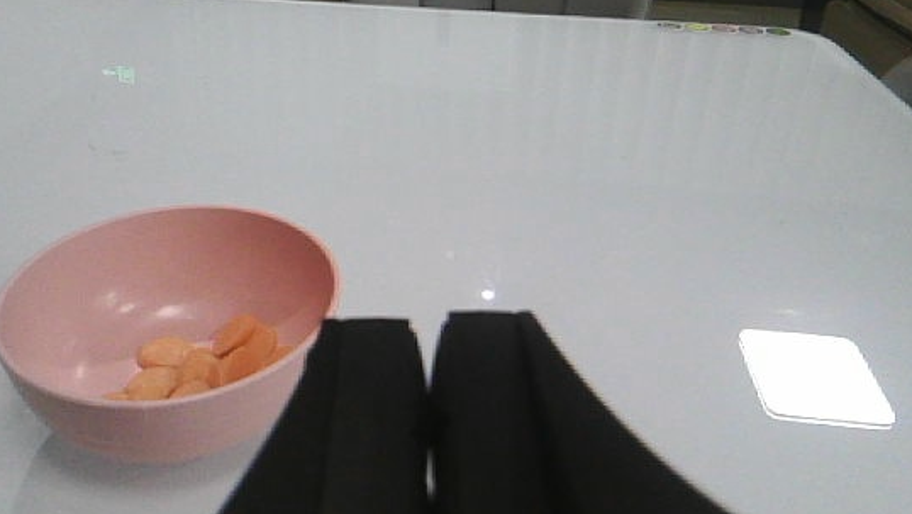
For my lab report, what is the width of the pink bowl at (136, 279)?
4.9 in
